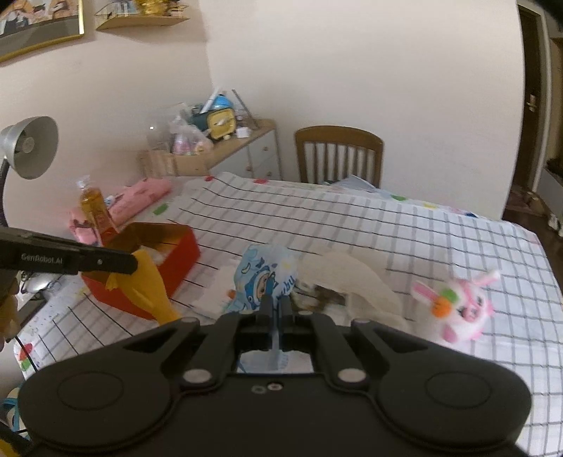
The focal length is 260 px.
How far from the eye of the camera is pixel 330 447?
0.116ft

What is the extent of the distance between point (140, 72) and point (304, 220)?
0.948 m

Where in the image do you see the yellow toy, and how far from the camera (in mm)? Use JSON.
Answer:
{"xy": [147, 285], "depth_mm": 240}

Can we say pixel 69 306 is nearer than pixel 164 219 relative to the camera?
Yes

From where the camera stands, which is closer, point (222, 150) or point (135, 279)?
point (135, 279)

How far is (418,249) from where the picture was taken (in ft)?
1.430

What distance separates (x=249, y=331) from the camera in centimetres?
9.1

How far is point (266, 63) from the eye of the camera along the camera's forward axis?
1.094 meters

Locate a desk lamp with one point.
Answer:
(31,148)

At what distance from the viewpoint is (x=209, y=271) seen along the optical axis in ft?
1.510

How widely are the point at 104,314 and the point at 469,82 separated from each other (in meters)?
1.474

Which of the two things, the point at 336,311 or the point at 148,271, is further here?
the point at 336,311

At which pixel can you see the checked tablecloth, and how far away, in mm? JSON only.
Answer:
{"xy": [352, 225], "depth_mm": 522}

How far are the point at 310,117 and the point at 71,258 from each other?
1254 millimetres

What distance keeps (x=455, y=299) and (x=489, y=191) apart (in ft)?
3.939

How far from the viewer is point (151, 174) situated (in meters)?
0.954

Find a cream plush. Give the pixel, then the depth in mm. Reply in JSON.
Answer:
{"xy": [348, 277], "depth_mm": 334}

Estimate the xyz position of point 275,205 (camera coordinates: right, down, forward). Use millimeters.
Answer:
(-1, -81, 620)

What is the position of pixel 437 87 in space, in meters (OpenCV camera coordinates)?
(0.710, -0.673, 0.845)

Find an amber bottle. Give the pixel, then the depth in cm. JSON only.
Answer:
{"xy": [93, 210], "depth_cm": 52.7}

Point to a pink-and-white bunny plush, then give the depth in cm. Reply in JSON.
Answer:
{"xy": [457, 306], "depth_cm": 23.4}

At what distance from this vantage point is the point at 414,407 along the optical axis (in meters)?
0.041

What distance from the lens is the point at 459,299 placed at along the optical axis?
0.235 metres
